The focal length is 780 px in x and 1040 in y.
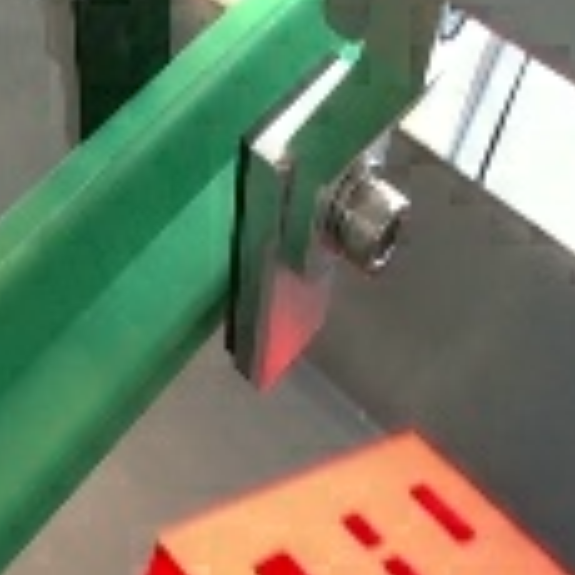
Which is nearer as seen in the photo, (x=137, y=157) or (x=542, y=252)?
(x=137, y=157)

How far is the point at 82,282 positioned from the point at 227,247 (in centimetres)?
2.5

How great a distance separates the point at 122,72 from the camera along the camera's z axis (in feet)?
0.445

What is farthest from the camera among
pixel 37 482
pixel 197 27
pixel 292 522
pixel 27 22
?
pixel 197 27

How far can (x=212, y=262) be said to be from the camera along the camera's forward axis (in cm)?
13.1

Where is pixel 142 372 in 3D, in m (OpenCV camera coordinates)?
(-0.022, 0.010, 0.119)

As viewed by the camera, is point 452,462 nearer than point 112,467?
No

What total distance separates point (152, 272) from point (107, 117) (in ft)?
0.076

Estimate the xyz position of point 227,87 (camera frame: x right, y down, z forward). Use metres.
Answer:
(-0.011, -0.026, 0.140)

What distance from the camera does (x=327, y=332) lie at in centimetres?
62.2

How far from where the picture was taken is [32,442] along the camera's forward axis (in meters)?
0.110

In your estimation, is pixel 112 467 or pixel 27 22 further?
pixel 27 22

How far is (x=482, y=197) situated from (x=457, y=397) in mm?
108

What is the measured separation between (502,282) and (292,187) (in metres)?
0.489

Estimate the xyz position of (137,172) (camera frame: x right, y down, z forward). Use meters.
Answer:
(-0.024, -0.014, 0.127)

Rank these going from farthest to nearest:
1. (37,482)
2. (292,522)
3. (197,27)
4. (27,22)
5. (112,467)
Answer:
(197,27)
(27,22)
(112,467)
(292,522)
(37,482)

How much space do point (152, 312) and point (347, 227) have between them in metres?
0.032

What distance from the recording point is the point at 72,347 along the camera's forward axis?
11.9 cm

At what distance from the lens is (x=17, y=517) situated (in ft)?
0.346

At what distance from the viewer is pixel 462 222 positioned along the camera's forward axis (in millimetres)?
596

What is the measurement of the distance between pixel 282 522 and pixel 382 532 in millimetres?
61

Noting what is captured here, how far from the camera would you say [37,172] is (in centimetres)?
53.7

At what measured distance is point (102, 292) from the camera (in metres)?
0.125
